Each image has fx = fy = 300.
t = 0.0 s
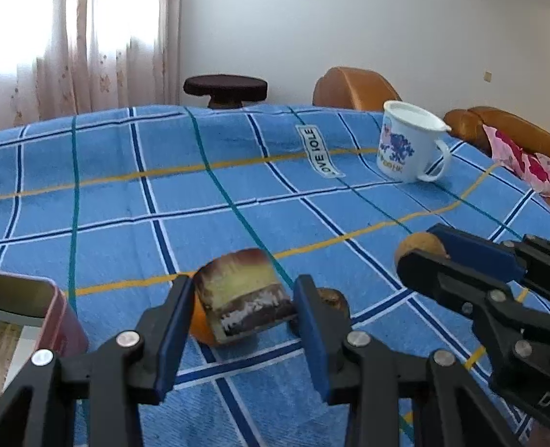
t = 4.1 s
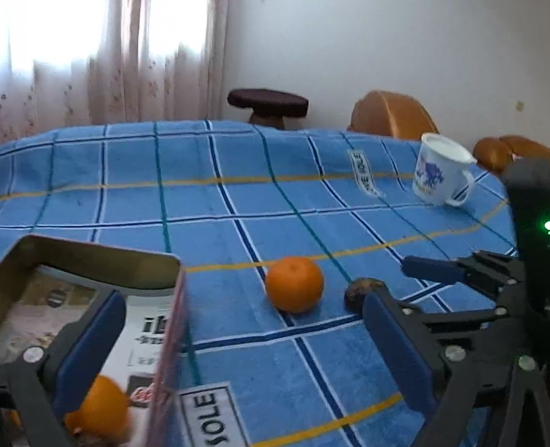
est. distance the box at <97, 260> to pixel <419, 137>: 138 cm
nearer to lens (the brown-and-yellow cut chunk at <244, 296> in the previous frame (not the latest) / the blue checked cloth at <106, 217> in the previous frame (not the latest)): the brown-and-yellow cut chunk
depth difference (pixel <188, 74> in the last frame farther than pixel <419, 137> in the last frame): 59 cm
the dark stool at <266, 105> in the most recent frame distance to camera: 194 cm
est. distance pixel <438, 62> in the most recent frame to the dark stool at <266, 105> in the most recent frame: 159 cm
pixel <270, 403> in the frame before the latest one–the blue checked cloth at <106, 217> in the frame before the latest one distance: 21 cm
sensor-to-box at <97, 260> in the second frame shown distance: 20 cm
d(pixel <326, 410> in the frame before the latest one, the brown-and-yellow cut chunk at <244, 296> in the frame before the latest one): 9 cm
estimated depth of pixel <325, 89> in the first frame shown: 165 cm
